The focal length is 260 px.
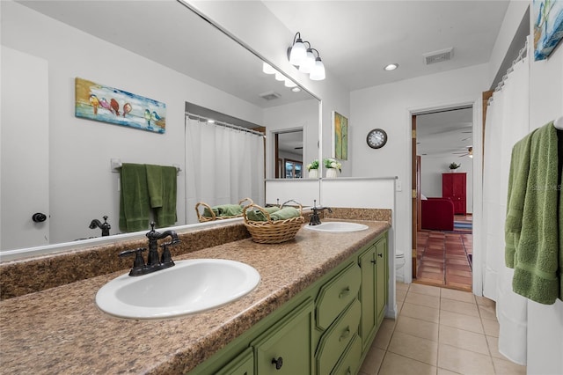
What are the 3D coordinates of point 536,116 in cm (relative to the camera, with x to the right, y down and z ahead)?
(118, -33, 120)

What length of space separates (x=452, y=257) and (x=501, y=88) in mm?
2749

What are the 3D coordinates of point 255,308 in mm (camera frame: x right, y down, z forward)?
(-60, 280, 598)

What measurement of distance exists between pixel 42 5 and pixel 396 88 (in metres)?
3.26

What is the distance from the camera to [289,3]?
181cm

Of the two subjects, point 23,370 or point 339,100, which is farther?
point 339,100

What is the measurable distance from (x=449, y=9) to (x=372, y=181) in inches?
54.6

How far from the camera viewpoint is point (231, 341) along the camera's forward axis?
0.53 metres

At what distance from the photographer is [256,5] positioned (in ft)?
5.57

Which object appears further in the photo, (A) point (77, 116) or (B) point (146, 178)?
(B) point (146, 178)

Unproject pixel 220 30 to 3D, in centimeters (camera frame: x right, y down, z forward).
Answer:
(-33, -85, 140)

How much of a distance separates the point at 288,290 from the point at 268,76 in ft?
5.07

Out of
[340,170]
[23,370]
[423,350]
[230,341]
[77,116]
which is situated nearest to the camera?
[23,370]

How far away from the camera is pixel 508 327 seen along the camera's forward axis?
5.11ft

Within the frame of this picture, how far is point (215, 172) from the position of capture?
138 cm

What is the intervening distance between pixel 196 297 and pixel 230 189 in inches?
28.3

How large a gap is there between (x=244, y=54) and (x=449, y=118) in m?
4.59

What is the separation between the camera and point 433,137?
251 inches

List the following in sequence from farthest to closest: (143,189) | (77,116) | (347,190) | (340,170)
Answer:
1. (340,170)
2. (347,190)
3. (143,189)
4. (77,116)

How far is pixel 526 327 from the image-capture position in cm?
146

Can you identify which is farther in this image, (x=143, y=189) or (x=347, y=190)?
(x=347, y=190)

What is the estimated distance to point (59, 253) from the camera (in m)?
0.75

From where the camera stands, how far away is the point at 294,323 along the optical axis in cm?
78
